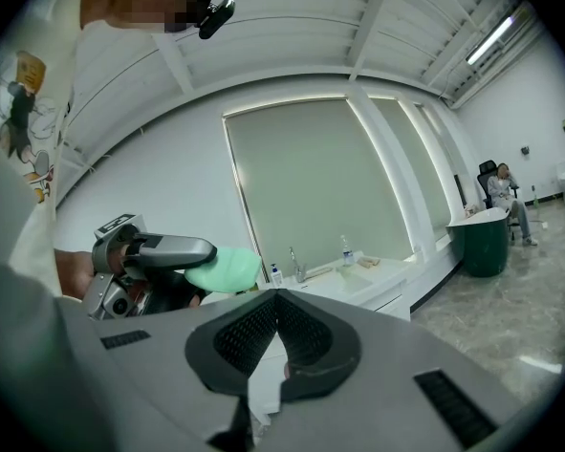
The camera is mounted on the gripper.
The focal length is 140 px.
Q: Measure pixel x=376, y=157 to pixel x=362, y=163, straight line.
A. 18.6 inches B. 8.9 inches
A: B. 8.9 inches
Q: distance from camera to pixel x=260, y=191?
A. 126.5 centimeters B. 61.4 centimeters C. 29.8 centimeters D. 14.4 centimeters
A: A. 126.5 centimeters
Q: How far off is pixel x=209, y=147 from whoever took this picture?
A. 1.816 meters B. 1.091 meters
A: B. 1.091 meters
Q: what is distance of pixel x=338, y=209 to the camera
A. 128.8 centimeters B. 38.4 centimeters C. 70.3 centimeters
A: A. 128.8 centimeters
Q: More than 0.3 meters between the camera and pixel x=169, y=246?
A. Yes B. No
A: B. No
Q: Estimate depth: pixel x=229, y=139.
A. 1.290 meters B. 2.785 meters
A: A. 1.290 meters
